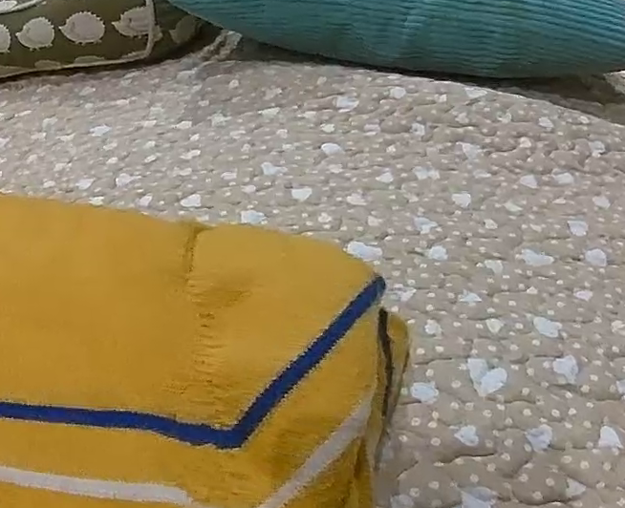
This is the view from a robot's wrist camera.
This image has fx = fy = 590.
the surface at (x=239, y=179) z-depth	14.3 inches
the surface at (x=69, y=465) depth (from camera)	5.4 inches
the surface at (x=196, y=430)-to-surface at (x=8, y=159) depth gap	10.7 inches
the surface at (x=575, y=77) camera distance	20.6 inches
